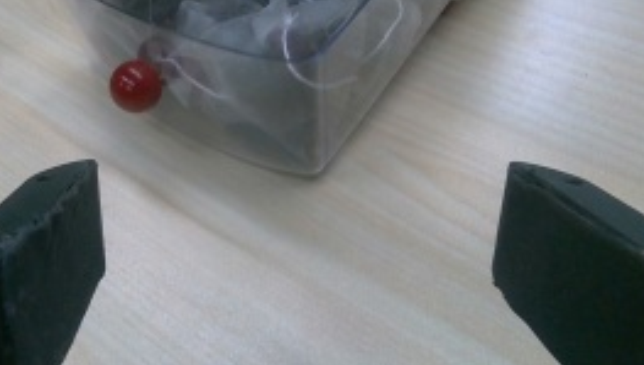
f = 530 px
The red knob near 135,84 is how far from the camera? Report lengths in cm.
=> 16.5 centimetres
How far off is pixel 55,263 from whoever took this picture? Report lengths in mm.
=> 73 millimetres
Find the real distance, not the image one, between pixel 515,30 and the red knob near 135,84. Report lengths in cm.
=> 18.2 centimetres
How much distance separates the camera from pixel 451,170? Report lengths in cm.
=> 20.1 centimetres
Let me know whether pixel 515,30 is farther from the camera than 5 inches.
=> yes
